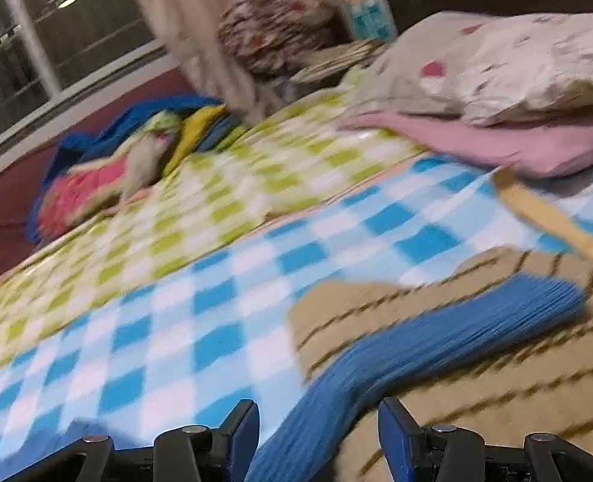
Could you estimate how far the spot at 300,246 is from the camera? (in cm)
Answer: 55.9 cm
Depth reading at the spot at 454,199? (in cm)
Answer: 47.1 cm
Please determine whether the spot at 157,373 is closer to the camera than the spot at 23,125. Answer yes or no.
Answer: yes
